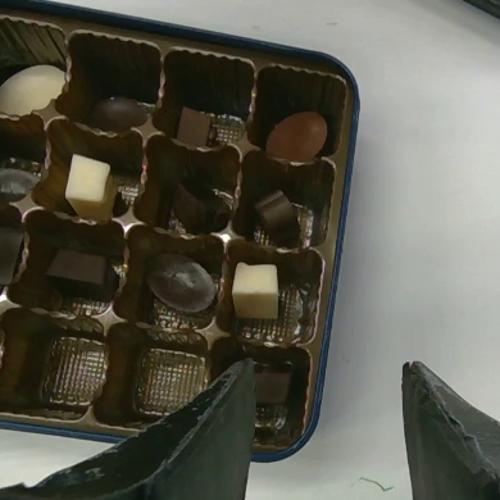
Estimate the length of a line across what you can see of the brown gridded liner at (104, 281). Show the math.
Real span ≈ 17.8 cm
Opposite edges: (81, 434), (142, 33)
Span in the image = sqrt((142 - 81)^2 + (434 - 33)^2) = 406 px
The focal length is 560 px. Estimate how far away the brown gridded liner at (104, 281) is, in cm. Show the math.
Depth = focal length * real span / span in the image = 560 * 17.8 / 406 = 24.6 cm
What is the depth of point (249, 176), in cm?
25.9
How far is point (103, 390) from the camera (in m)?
0.232
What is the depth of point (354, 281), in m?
0.295
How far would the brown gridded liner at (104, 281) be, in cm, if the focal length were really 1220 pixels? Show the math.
Depth = focal length * real span / span in the image = 1220 * 17.8 / 406 = 53.5 cm
